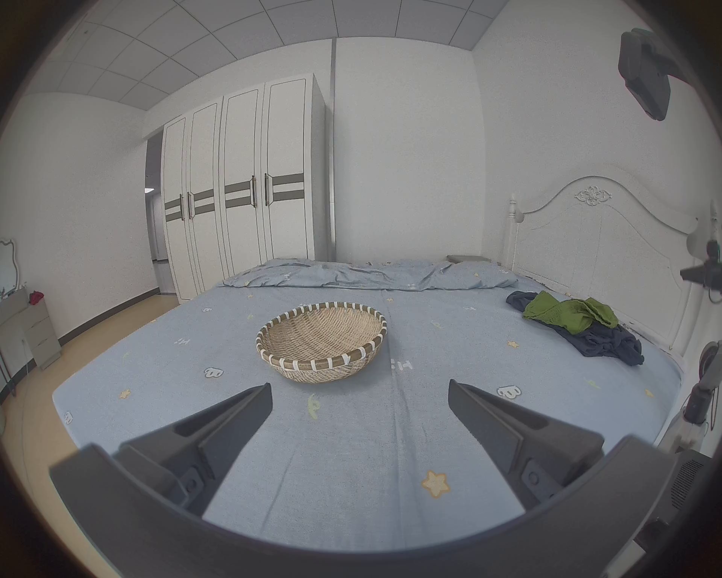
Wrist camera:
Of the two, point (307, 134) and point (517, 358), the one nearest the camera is point (517, 358).
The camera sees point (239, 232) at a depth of 1.35 m.
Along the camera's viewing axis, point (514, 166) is 1.13 m out.
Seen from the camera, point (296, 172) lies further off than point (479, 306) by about 0.54 m.
